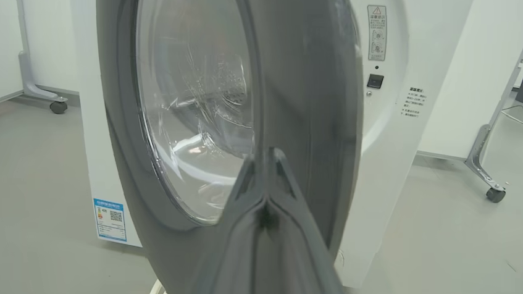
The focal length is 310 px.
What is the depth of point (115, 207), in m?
0.61
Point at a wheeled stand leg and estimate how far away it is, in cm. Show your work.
Pixel: (31, 90)
Opposite edges: (20, 67), (61, 114)
Span in pixels = √((61 - 20)² + (114 - 67)²) = 62 px
Actual span ≈ 24.4 cm
Distance from the camera = focal length · actual span / span in pixels = 310 · 24.4 / 62 = 122.0 cm
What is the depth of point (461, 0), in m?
0.41
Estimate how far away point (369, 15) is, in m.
0.45
